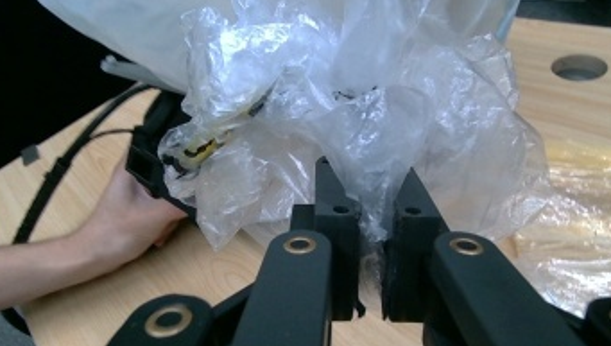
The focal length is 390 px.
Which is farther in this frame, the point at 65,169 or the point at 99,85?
the point at 99,85

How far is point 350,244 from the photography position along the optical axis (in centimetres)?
8.1

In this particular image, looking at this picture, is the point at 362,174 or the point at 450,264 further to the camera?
the point at 362,174

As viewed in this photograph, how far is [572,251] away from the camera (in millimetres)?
246

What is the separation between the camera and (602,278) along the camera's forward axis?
0.23 m

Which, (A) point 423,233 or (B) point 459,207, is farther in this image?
(B) point 459,207

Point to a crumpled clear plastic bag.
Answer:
[352, 110]

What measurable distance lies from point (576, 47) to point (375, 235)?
444 mm

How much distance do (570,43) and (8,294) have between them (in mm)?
575

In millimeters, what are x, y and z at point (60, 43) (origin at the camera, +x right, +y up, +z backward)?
(-815, 430, -1334)

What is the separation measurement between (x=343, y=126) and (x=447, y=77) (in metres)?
0.04

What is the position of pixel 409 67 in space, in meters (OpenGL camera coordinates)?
(0.030, 0.030, -0.110)

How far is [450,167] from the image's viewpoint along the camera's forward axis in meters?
0.11

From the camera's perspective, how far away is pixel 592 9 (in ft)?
5.01

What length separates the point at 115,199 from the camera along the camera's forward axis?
313mm

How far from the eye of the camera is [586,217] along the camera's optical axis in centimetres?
25.6

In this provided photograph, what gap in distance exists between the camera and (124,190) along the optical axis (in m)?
0.31

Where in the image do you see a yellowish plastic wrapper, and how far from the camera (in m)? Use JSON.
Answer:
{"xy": [610, 217], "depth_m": 0.249}

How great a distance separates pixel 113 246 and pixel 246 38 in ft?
0.81
